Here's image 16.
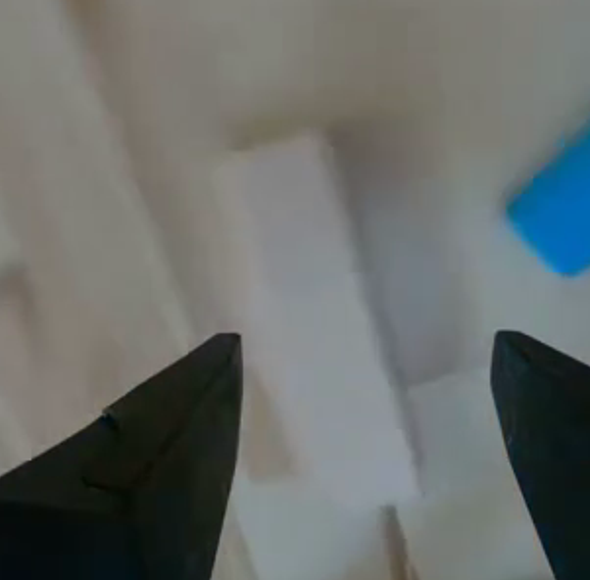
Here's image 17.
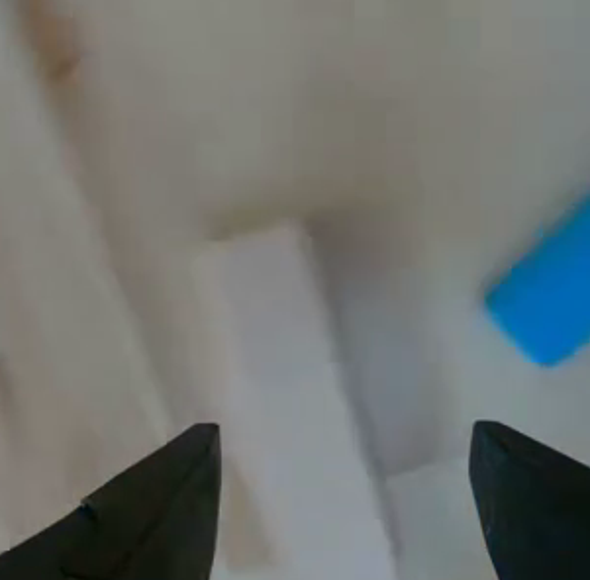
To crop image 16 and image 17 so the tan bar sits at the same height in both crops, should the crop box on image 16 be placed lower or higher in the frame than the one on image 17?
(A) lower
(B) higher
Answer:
(B)
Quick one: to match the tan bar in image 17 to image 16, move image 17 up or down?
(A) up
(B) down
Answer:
(A)
